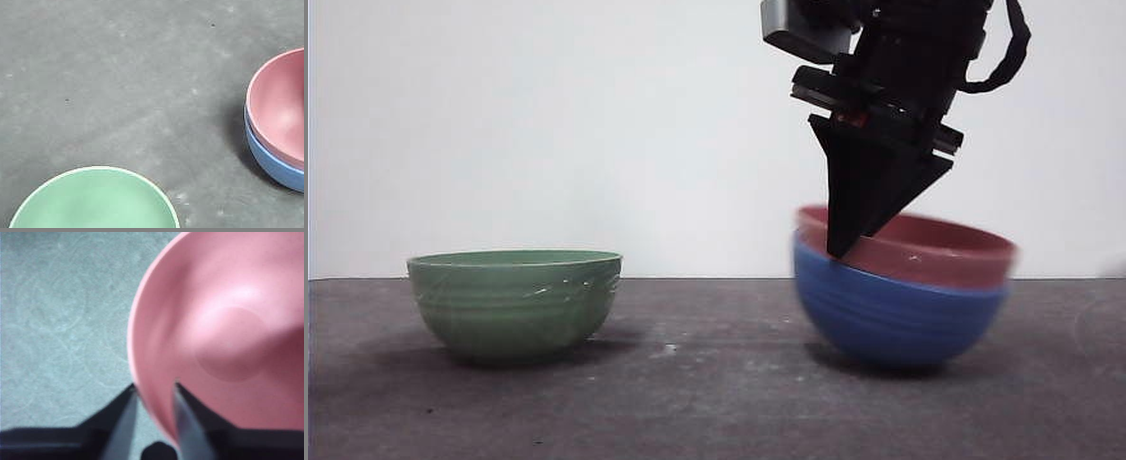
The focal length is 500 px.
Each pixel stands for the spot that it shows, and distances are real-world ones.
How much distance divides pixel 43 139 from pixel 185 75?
194 mm

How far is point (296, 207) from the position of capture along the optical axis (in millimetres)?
512

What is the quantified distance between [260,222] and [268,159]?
7.3cm

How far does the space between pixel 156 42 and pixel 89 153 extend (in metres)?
0.20

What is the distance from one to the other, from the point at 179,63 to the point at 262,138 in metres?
0.22

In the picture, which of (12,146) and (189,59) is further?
(189,59)

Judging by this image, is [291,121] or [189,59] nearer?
[291,121]

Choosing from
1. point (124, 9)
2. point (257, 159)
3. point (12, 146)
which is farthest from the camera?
point (124, 9)

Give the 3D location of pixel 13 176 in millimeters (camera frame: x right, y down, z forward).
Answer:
(-154, 70, 553)

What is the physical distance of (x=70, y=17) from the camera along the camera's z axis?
725 millimetres

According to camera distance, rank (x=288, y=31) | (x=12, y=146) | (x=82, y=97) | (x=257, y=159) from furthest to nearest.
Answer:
(x=288, y=31) → (x=82, y=97) → (x=12, y=146) → (x=257, y=159)

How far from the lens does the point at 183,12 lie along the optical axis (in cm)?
72.1

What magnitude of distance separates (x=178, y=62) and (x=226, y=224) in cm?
24.0

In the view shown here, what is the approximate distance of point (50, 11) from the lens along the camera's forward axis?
0.74 meters

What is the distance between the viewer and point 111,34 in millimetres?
698

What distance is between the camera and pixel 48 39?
2.287 feet

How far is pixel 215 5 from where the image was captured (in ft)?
2.39

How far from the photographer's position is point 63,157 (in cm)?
56.7

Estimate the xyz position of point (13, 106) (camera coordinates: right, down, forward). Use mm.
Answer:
(-170, -9, 621)

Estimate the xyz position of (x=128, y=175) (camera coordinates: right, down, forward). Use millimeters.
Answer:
(-21, 57, 460)

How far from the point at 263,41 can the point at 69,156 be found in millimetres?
300

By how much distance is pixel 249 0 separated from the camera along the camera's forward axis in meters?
0.73

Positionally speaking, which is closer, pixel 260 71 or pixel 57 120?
pixel 260 71
